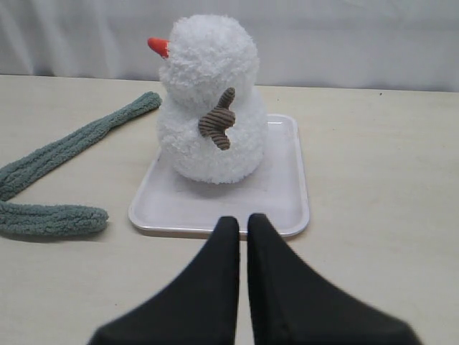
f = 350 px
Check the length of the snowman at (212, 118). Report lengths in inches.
That's around 7.1 inches.

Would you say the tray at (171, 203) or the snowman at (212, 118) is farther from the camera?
The farther one is the tray.

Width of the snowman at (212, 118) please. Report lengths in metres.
Somewhere near 0.115 metres.

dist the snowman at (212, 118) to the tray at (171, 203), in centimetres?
About 12.8 centimetres apart.

